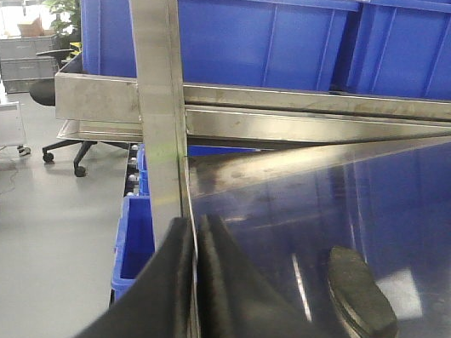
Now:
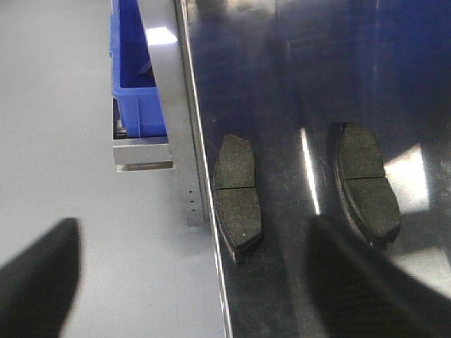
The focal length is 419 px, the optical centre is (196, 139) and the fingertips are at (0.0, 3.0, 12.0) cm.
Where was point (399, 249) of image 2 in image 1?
out of view
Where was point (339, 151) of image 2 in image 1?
[329, 267]
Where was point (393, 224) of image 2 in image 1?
[388, 320]
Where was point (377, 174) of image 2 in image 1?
[366, 281]
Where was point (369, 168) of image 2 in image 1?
[358, 276]
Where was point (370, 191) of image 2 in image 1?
[361, 294]
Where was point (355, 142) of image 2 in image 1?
[341, 258]
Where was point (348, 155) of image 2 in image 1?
[336, 267]
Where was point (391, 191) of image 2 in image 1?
[382, 295]
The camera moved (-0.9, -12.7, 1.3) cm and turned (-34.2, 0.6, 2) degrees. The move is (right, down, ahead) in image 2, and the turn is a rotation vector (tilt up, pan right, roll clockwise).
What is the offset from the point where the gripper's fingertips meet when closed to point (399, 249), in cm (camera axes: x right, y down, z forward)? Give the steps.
In image 1: out of view, so can't triangulate
Depth: about 30.3 cm
Right of the camera: about 14.5 cm
Down from the camera: about 7.9 cm
Offset = (right, down, depth) - fingertips = (14.5, 7.9, 30.3) - (0.0, 3.0, 12.0) = (14.5, 4.9, 18.3) cm
Is that point where the fingertips would close? no
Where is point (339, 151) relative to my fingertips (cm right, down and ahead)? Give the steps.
In image 1: (329, 267)
Lens distortion: small
Without the rotation = (329, 267) rotated by (34.2, -0.6, -2) degrees = (325, 4)
Shift in y = 4 - 151 = -147 px
Pixels from centre = 4 - 139 = -135 px
Depth = (focal length * move down - pixels from centre * move ahead) / shift = (419 * (-12.7) - (-135) * 1.3) / (-147) = (-5321.3 - (-175.5)) / (-147) = -5145.8 / (-147) = 35.0 cm
Right of the camera = (x - centre x) * depth / focal length = (339 - 196) * 35.0 / 419 = 11.9 cm
Down from the camera = (y - centre y) * depth / focal length = (151 - 139) * 35.0 / 419 = 1.0 cm
Offset = (right, down, depth) - fingertips = (11.9, 1.0, 35.0) - (0.0, 3.0, 12.0) = (11.9, -2.0, 23.0) cm
Is that point where the fingertips would close? no
